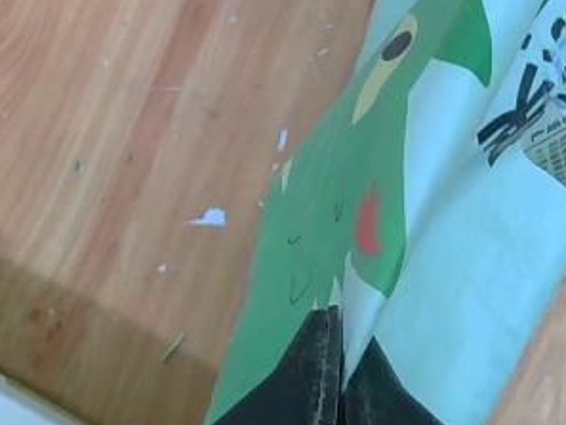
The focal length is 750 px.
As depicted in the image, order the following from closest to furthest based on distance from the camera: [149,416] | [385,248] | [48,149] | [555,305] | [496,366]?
[385,248] → [496,366] → [555,305] → [149,416] → [48,149]

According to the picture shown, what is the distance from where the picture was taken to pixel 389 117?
13.6 cm

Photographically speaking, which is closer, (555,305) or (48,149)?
(555,305)

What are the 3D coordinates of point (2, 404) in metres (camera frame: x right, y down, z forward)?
(-0.082, 0.057, 0.222)

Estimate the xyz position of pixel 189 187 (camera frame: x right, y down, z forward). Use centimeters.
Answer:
(-3.7, -1.0, 30.5)

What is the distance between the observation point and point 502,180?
0.177m

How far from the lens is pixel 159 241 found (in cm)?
30.5

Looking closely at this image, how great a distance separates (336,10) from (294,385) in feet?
0.726

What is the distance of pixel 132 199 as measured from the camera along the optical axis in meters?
0.310

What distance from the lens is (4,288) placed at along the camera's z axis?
0.319 m

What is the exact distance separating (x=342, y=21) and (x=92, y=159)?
116mm

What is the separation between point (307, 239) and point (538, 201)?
2.34 inches

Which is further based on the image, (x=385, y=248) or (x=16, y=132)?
(x=16, y=132)

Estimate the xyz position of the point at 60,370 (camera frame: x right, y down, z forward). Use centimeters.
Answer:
(-9.1, 6.5, 31.0)

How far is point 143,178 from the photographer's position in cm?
31.0

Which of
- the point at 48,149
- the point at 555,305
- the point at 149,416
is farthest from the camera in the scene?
the point at 48,149

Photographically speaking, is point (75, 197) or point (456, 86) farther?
point (75, 197)

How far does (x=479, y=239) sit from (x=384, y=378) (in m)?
0.075

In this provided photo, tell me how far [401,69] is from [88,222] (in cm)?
20.2

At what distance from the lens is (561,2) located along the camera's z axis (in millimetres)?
165

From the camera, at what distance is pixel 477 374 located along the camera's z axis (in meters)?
0.168

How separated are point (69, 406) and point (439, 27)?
0.783ft

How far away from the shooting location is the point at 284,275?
0.173 metres
